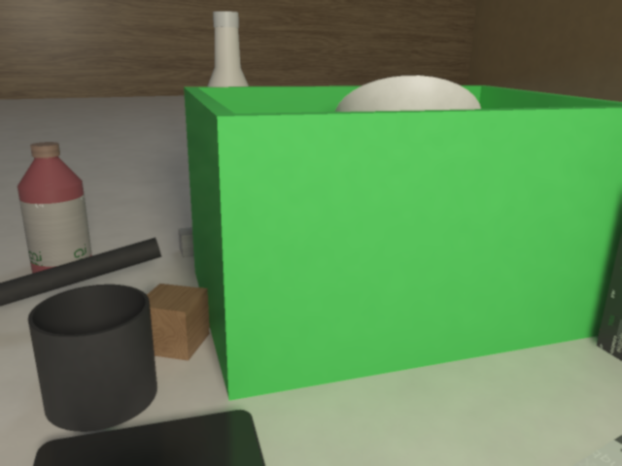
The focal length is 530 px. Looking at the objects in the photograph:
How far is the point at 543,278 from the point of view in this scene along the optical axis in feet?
1.56

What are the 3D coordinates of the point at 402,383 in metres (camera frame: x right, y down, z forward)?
(0.076, 0.126, 0.442)

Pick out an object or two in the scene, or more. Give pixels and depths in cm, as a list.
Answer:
- bottle (52, 210): 60.3 cm
- cube (178, 319): 45.7 cm
- mug (96, 362): 36.6 cm

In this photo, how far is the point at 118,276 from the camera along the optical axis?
2.086ft

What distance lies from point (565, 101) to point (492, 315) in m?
0.24

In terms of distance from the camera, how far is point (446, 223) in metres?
0.42

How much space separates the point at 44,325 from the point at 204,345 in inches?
5.57

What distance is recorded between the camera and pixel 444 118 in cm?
39.4

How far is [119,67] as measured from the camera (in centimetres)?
268.8

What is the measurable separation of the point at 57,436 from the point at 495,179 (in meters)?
0.38

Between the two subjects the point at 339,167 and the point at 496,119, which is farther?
the point at 496,119

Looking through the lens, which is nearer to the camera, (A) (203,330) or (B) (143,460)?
(B) (143,460)

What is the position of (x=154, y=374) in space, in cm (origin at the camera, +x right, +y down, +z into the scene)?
(-12.3, 11.1, 41.5)

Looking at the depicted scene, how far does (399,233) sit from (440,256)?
4.5cm

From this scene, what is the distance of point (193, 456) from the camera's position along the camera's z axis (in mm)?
348

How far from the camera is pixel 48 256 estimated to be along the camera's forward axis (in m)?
0.62

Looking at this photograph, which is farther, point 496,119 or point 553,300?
point 553,300

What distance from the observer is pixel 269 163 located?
1.196ft
